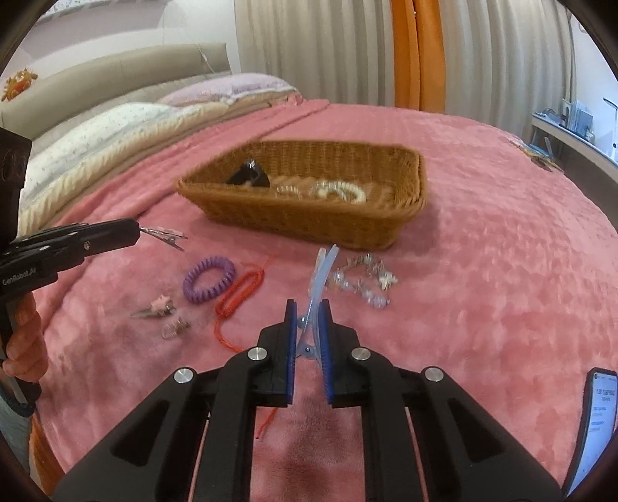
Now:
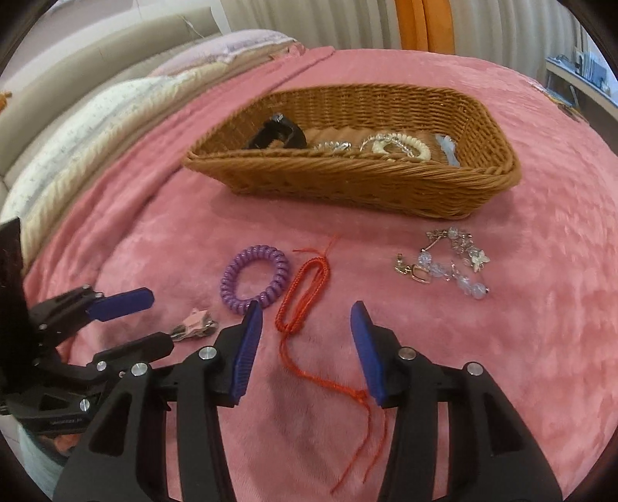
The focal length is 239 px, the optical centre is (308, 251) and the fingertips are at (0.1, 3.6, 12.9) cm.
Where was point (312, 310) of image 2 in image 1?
[243, 303]
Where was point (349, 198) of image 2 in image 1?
[291, 230]
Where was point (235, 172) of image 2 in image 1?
[209, 201]
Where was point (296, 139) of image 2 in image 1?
[260, 182]
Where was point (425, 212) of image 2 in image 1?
[348, 242]
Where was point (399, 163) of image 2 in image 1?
[325, 203]
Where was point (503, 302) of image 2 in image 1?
[405, 313]
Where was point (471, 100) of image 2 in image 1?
[413, 155]
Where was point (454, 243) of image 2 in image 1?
[368, 266]
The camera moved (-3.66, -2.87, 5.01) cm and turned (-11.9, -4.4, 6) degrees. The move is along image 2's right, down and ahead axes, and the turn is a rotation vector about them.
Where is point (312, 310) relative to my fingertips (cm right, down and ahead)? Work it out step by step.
Match in image 1: (243, 303)
Lens distortion: small
Corrected for the turn = (243, 303) rotated by (11.9, 4.4, -6) degrees = (267, 257)
Parallax in y = 257 - 310 = -53 px
Pixels from centre = 257 - 251 = 6 px
Depth = (focal length × move down - pixels from centre × move ahead) / parallax = (239 × (-2.87) - 6 × 5.01) / (-53) = (-685.93 - 30.06) / (-53) = -715.99 / (-53) = 13.5 cm
Right of the camera = (x - centre x) × depth / focal length = (312 - 308) × 13.5 / 239 = 0.2 cm
Down from the camera = (y - centre y) × depth / focal length = (310 - 251) × 13.5 / 239 = 3.3 cm
From the fingertips = (right, down, depth) - fingertips = (0.2, 3.3, 13.5) - (0.1, 3.6, 12.9) = (0.1, -0.3, 0.6) cm
Between the fingers? maybe
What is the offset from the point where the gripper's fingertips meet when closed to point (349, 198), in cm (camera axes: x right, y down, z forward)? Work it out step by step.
Match in image 1: (291, 230)
Lens distortion: small
Corrected for the turn = (291, 230) rotated by (11.9, 4.4, -6) degrees = (304, 180)
Parallax in x = 304 - 349 = -45 px
Pixels from centre = 304 - 308 = -4 px
Depth = (focal length × move right - pixels from centre × move ahead) / parallax = (239 × (-3.66) - (-4) × 5.01) / (-45) = (-874.74 - (-20.04)) / (-45) = -854.7 / (-45) = 19.0 cm
Right of the camera ≈ 3.4 cm
Down from the camera ≈ -4.3 cm
From the fingertips = (right, down, depth) - fingertips = (3.4, -4.3, 19.0) - (0.1, 3.6, 12.9) = (3.3, -7.9, 6.1) cm
Between the fingers? no
